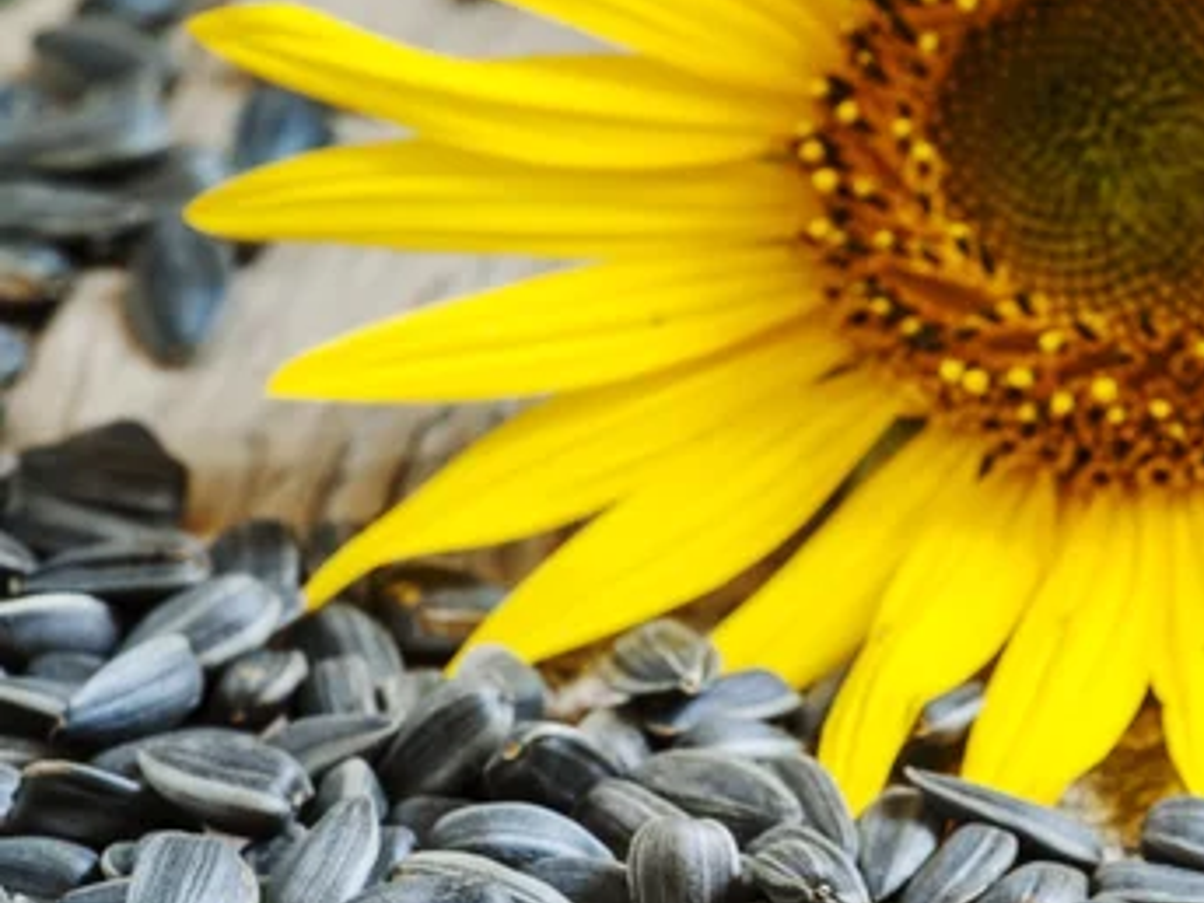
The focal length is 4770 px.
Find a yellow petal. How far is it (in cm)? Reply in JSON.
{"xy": [502, 201], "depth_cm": 27.5}
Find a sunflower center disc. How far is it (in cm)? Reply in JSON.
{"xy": [1125, 131], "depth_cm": 26.9}
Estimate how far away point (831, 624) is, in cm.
27.3
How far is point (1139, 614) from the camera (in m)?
0.270
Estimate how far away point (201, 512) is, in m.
0.289
